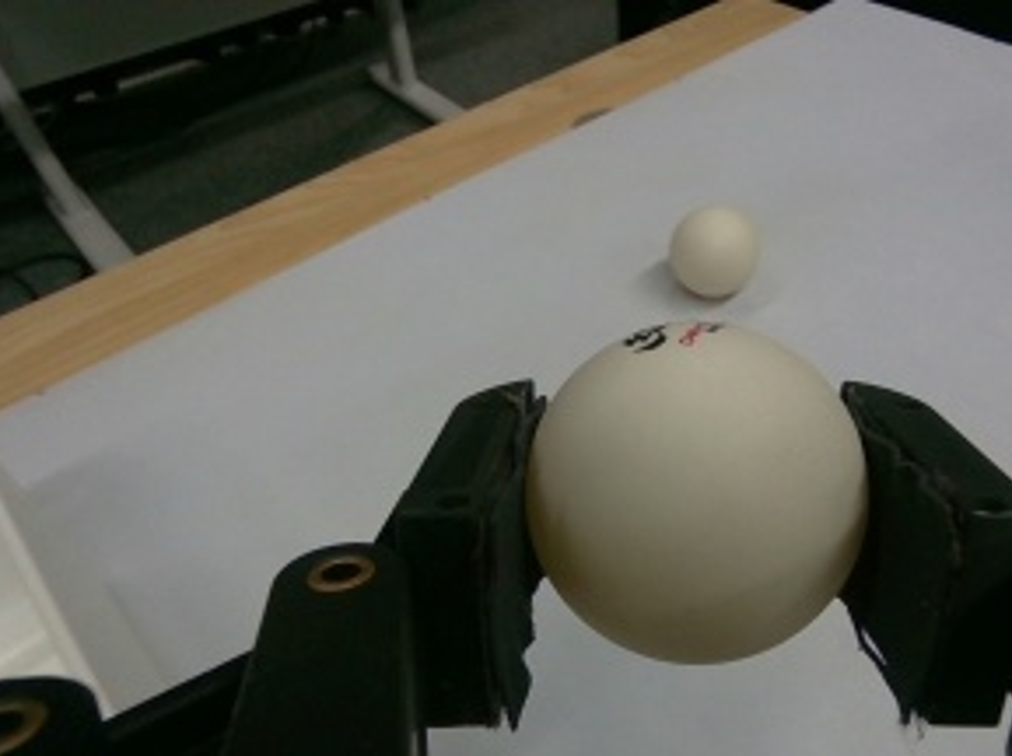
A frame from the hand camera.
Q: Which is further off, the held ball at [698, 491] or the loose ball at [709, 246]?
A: loose ball
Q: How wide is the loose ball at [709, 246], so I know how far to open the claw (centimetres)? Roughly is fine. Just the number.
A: 4
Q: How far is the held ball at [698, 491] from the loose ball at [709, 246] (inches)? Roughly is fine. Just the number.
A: 11
